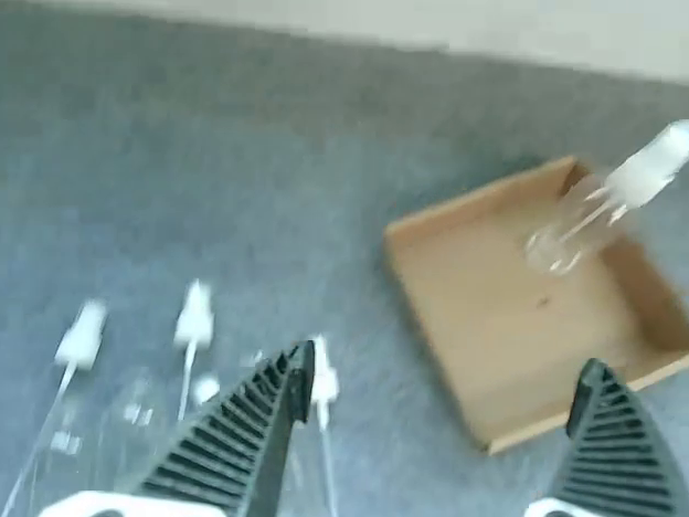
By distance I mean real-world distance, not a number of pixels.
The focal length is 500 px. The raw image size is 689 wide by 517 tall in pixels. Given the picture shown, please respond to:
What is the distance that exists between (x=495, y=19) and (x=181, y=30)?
260mm

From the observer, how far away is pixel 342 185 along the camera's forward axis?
1.242 ft

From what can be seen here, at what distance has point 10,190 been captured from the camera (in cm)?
38.1

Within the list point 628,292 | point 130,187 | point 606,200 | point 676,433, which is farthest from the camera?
point 130,187

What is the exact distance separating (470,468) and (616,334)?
13.5 cm

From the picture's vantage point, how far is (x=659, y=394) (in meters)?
0.32

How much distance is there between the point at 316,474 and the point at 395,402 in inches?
2.62

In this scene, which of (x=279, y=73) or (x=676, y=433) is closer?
(x=676, y=433)

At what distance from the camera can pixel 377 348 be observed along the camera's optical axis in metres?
0.34

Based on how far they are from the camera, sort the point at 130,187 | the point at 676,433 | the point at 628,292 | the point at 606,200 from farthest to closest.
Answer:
1. the point at 130,187
2. the point at 628,292
3. the point at 676,433
4. the point at 606,200

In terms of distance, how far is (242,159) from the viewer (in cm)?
38.7

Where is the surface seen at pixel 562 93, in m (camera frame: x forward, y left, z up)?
(0.402, -0.177, 0.134)

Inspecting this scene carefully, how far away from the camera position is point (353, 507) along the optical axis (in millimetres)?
306

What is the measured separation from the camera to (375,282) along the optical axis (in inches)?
13.86

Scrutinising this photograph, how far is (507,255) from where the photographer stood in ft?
1.17

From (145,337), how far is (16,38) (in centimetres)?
29.7

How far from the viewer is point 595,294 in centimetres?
34.5

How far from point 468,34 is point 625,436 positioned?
1.262 ft

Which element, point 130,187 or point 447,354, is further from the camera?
point 130,187

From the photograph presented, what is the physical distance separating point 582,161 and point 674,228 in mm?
91

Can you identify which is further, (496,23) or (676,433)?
(496,23)

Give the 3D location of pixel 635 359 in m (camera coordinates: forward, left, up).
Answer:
(0.329, -0.194, -0.067)

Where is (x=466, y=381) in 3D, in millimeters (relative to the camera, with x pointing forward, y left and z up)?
(327, -81, -81)
